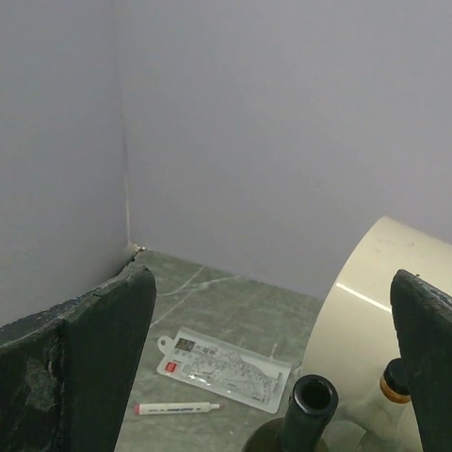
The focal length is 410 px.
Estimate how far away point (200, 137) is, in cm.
61.9
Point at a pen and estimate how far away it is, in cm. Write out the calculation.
Location: (196, 407)
Endpoints: (134, 409), (223, 406)
Size in the image = sqrt((223 - 134)^2 + (409 - 406)^2) = 89 px
Physical size ≈ 11.2 cm
Depth = focal length * physical size / size in the image = 410 * 11.2 / 89 = 51.6 cm
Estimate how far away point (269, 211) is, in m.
0.660
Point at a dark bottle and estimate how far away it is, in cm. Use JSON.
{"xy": [290, 433], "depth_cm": 26.8}
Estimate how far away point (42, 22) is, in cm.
42.4
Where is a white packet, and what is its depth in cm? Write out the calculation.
Location: (207, 363)
Endpoints: (158, 346), (283, 389)
Size in the image = sqrt((283 - 158)^2 + (389 - 346)^2) = 132 px
Physical size ≈ 19.1 cm
Depth = focal length * physical size / size in the image = 410 * 19.1 / 132 = 59.3 cm
